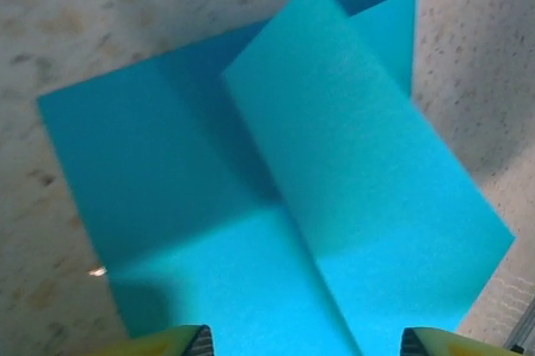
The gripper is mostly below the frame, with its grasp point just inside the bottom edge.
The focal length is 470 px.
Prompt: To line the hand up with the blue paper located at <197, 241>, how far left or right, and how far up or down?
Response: 0.021 m to the left / 0.021 m up.

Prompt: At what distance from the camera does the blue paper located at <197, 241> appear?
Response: 0.090 m.

